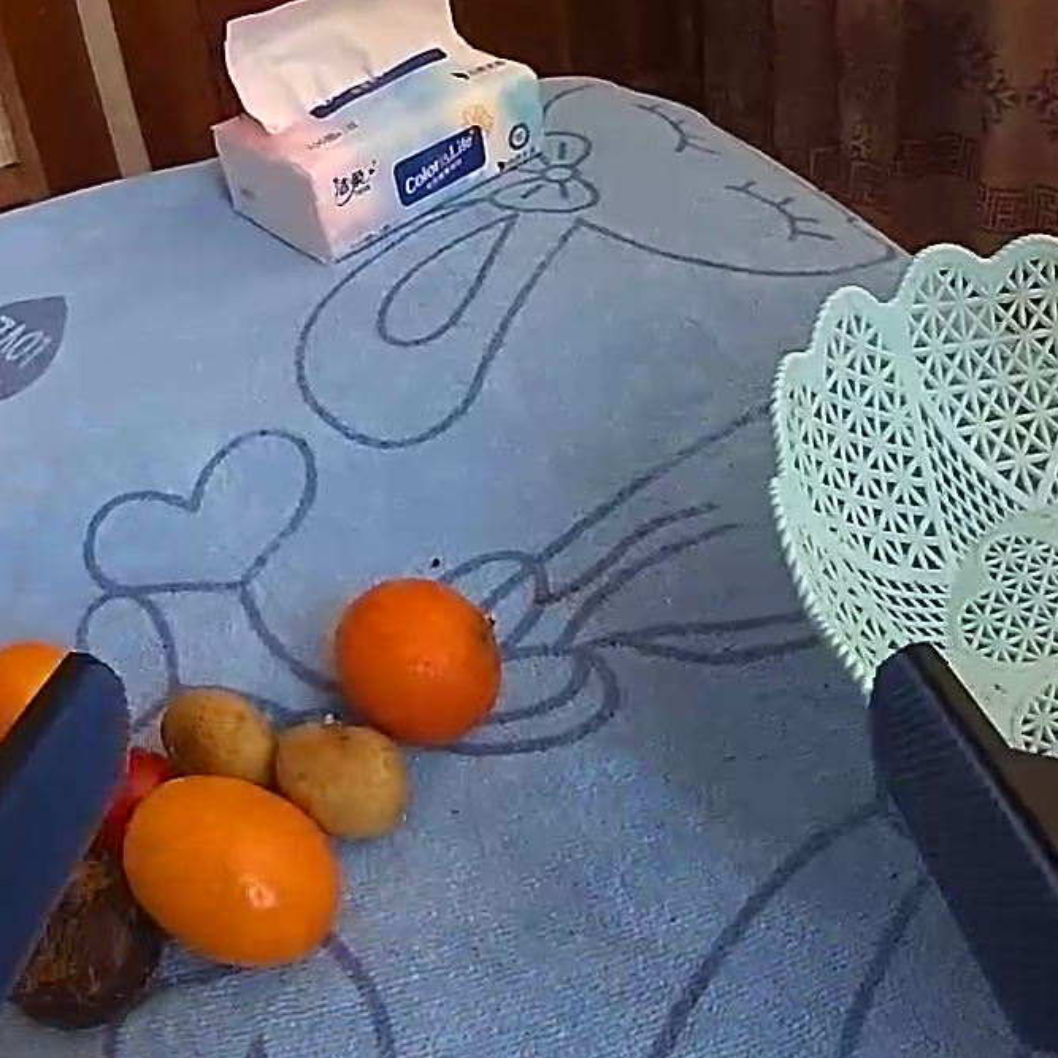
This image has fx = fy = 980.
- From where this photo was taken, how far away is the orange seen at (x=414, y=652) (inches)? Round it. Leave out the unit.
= 8
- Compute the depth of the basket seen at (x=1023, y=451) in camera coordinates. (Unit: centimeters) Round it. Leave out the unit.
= 25
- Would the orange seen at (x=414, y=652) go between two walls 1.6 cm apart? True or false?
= False
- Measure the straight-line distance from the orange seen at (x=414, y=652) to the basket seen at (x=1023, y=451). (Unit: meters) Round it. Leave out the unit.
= 0.18
